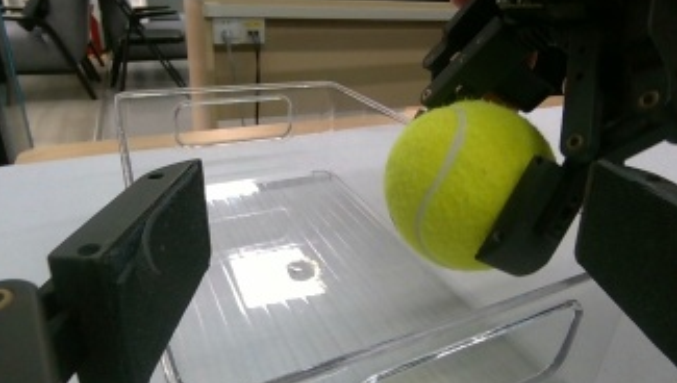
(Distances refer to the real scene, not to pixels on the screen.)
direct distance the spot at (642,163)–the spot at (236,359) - 46 centimeters
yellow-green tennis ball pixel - (463,182)
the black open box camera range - not in frame
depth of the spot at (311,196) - 36 centimeters
